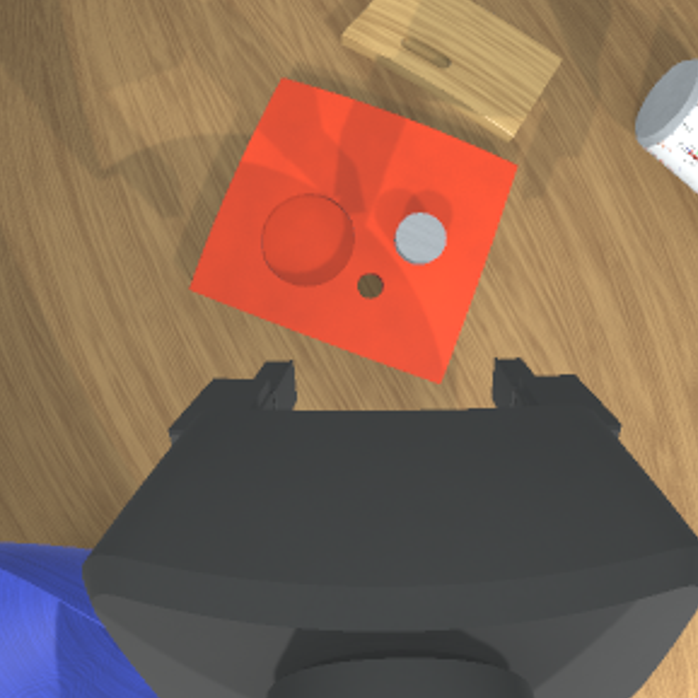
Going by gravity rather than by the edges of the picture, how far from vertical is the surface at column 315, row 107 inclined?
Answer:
90 degrees.
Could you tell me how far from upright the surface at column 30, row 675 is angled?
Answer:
30 degrees.
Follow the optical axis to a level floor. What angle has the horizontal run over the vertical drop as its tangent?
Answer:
5 degrees.
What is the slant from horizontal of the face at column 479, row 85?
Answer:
0 degrees.
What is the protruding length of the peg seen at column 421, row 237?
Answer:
1.0 centimeters.
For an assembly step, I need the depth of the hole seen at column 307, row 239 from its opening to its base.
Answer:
0.6 centimeters.
